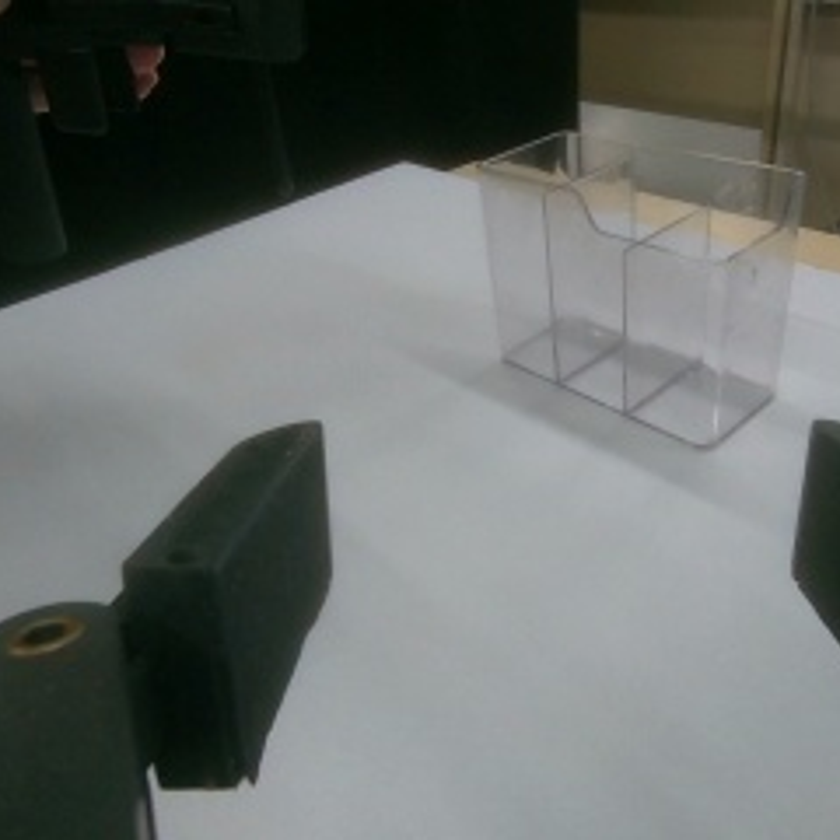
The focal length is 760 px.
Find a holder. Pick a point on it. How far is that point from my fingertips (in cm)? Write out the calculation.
Where the fingertips would meet: at (555, 464), depth ≈ 11.2 cm
Holder: at (673, 355), depth ≈ 30.4 cm
Ahead = object depth - fingertip depth = 30.4 - 11.2 = 19.2 cm
Right of the fingertips ≈ 6.2 cm
Down from the fingertips ≈ -3.2 cm
Straight-line distance = sqrt(ahead^2 + right^2 + down^2) = sqrt(19.2^2 + 6.2^2 + (-3.2)^2) = 20.4 cm
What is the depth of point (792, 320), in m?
0.397
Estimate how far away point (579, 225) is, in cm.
30.5
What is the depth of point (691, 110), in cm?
177.8
